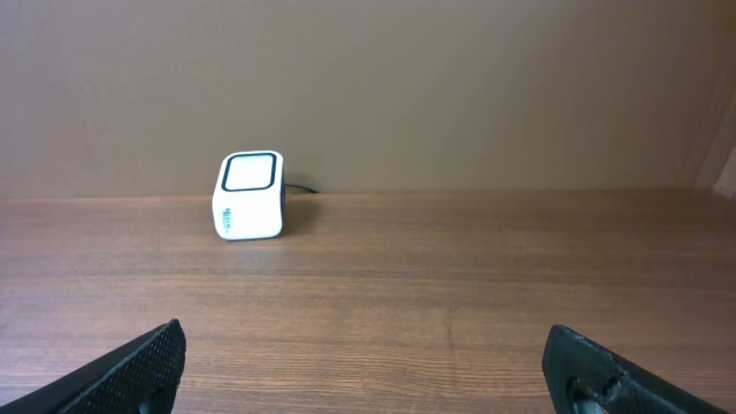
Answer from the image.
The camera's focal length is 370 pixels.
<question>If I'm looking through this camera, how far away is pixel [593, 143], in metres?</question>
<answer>about 0.584 m</answer>
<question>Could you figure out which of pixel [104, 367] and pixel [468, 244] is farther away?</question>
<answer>pixel [468, 244]</answer>
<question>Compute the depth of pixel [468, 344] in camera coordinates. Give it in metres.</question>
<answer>about 0.331 m</answer>
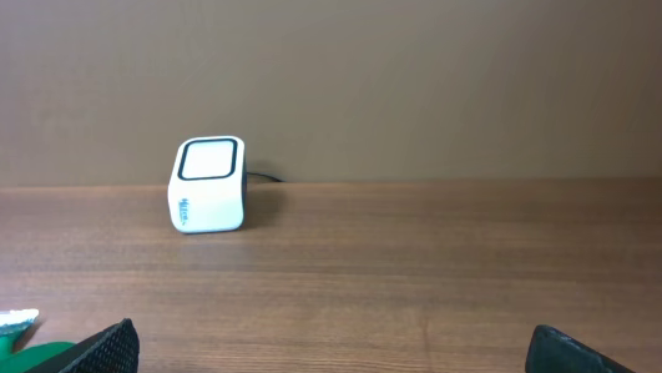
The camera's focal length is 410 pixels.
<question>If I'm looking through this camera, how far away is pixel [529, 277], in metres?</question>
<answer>about 0.406 m</answer>
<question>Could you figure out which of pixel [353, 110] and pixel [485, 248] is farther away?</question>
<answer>pixel [353, 110]</answer>
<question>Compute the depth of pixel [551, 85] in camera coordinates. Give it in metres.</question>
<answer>about 0.562 m</answer>
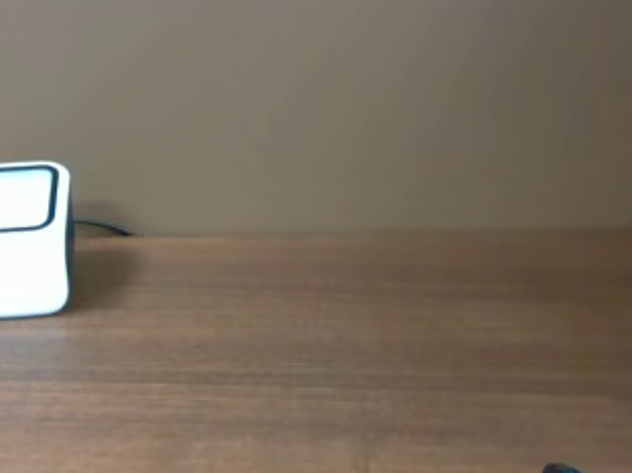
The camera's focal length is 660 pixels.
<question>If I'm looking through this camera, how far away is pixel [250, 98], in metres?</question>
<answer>about 0.583 m</answer>
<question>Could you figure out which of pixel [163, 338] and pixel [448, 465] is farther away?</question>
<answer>pixel [163, 338]</answer>
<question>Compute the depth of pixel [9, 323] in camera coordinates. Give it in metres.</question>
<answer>about 0.471 m</answer>
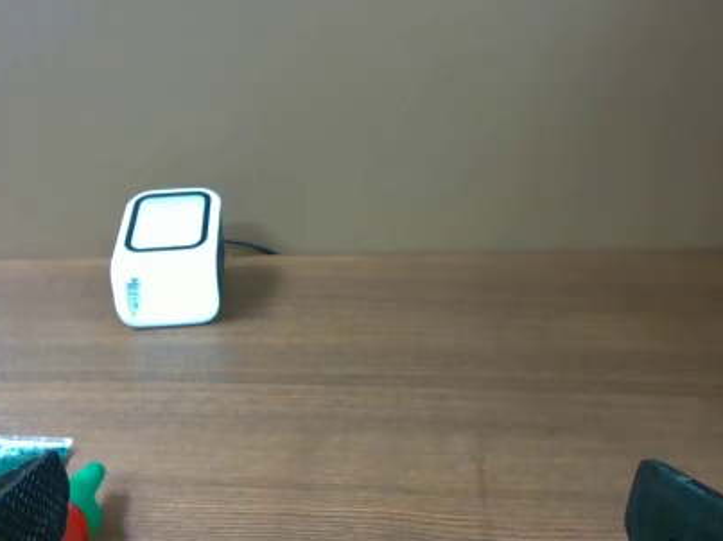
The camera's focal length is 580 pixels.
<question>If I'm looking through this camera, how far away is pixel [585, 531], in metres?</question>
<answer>about 0.307 m</answer>
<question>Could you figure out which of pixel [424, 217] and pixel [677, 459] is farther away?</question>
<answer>pixel [424, 217]</answer>
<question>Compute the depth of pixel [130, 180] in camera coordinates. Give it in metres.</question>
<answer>about 0.608 m</answer>
